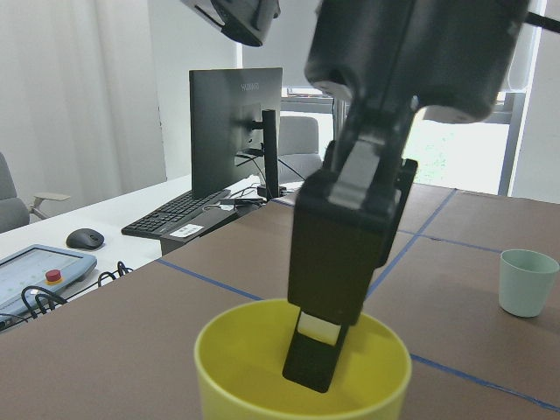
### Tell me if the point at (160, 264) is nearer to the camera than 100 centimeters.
yes

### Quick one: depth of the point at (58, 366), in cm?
roughly 52.7 centimeters

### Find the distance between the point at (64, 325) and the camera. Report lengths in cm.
roughly 60.6 centimeters

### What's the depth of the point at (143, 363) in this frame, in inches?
roughly 20.9 inches

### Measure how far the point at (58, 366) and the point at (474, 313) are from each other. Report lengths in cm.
roughly 60.0 centimeters

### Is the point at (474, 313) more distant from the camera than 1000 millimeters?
no

